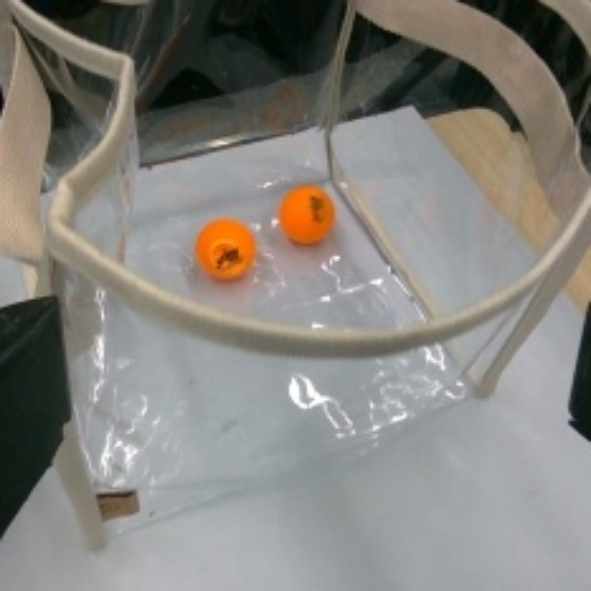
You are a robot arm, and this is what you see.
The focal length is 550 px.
| the orange ball @ <305, 216> width | 4 centimetres |
| more distant of the orange ball @ <305, 216> / the bag | the bag |
